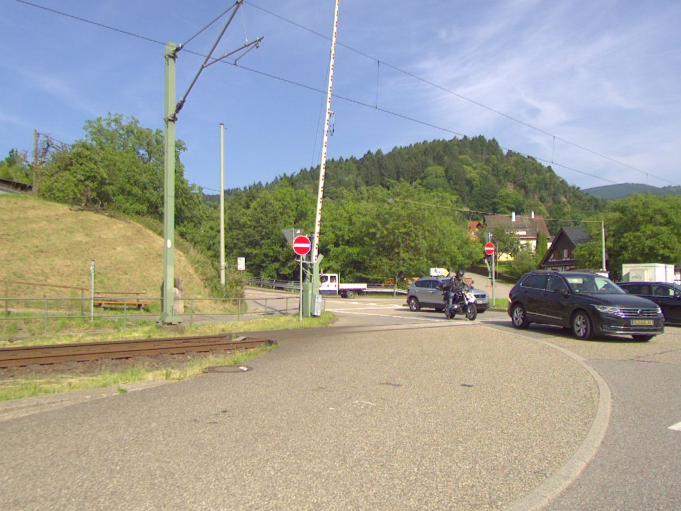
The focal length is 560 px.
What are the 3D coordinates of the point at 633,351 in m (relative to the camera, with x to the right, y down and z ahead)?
(5.84, 1.85, 11.83)

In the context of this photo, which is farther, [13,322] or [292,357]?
[13,322]

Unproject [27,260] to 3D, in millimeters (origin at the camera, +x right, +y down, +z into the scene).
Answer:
(-12165, 186, 20782)

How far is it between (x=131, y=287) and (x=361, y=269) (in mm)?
47273

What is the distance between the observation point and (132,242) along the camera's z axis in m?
29.4

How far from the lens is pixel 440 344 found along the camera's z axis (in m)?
11.7

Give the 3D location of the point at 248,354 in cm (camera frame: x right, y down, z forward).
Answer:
(-163, 169, 981)

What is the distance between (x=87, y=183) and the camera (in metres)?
36.8

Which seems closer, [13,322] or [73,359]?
[73,359]

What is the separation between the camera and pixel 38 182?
3671 centimetres

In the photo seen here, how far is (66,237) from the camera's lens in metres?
25.8

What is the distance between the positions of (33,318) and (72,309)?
3519 millimetres

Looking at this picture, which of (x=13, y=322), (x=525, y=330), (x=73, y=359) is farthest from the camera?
(x=525, y=330)

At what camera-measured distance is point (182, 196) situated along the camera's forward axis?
49.3m

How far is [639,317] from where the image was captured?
13.3 m

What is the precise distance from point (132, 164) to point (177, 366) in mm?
43541

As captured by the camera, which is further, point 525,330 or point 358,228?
point 358,228

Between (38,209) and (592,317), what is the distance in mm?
28887

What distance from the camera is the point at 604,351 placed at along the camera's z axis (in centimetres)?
1170

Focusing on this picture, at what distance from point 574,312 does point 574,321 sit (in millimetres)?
296

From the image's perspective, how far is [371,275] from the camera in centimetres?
6661

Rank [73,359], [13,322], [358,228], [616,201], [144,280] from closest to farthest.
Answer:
[73,359]
[13,322]
[144,280]
[358,228]
[616,201]

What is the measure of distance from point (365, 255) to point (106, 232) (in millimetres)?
33459
